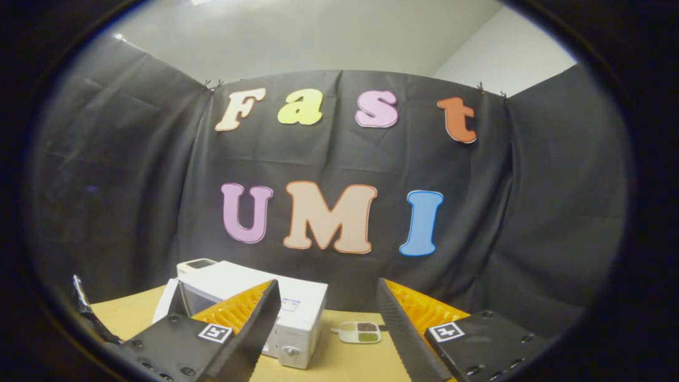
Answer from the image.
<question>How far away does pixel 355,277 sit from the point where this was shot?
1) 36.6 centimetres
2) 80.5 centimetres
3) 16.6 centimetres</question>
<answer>2</answer>
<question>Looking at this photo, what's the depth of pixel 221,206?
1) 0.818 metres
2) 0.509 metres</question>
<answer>1</answer>
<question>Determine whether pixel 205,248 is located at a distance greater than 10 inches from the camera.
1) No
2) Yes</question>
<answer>2</answer>
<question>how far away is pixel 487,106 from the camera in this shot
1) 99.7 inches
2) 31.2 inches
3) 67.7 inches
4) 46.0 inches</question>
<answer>2</answer>
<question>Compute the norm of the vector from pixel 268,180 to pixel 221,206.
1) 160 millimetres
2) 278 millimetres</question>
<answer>2</answer>
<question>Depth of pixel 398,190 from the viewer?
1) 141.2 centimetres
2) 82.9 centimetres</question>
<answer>2</answer>
